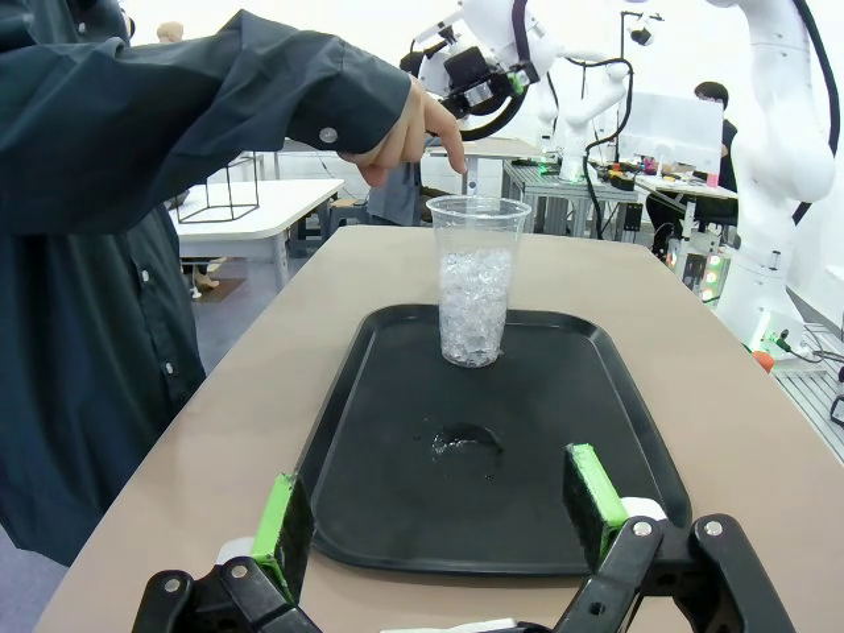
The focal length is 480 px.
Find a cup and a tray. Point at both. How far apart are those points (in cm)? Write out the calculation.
Cup: pixel (475, 282), depth ≈ 40.2 cm
Tray: pixel (554, 397), depth ≈ 40.5 cm
Difference across the image ≈ 12.2 cm
Depth difference = 40.5 - 40.2 = 0.3 cm
Total distance = √(difference across the image² + depth difference²) = √(12.2² + 0.3²) = 12.2 cm
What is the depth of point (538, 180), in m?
2.277
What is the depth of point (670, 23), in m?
2.549
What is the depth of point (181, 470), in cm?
31.1
